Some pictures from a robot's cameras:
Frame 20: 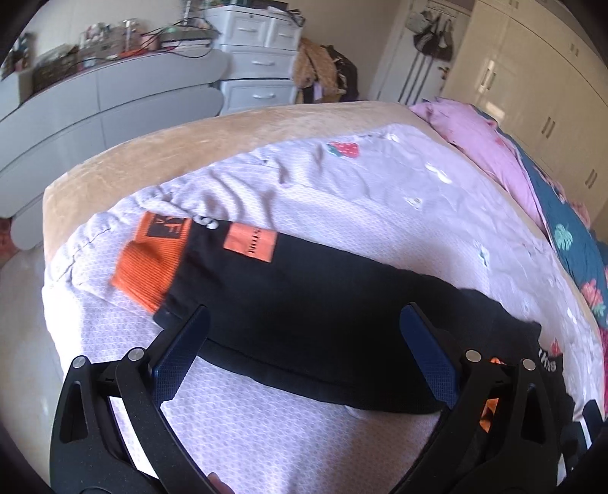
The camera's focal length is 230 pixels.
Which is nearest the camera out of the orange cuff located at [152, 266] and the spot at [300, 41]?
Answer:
Closer: the orange cuff located at [152, 266]
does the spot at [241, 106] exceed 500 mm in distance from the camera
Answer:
yes
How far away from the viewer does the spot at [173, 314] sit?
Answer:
Its depth is about 140 mm.
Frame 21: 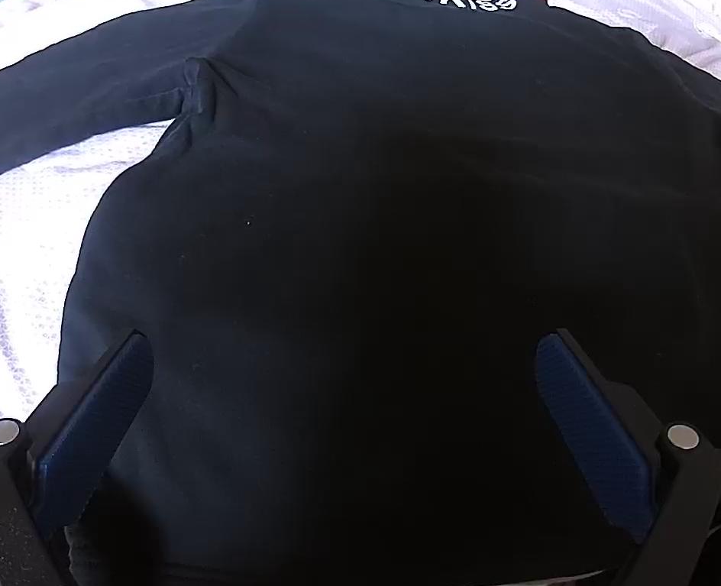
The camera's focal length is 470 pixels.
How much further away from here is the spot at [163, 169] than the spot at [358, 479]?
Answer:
43 mm.
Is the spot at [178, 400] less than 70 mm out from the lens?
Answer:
no
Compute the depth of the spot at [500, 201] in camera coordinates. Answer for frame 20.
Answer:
I'd say 445 mm.
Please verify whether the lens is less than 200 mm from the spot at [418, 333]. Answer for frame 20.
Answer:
yes
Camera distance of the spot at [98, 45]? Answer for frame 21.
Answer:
Depth: 269 mm.
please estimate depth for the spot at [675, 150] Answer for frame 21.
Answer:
That's 256 mm.
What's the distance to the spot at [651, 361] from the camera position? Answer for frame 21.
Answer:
Approximately 175 mm.
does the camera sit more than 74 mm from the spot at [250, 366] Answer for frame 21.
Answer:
yes
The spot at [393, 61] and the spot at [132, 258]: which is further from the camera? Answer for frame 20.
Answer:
The spot at [393, 61] is further away.
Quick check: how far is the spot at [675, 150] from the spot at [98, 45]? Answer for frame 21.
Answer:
417 mm or so.
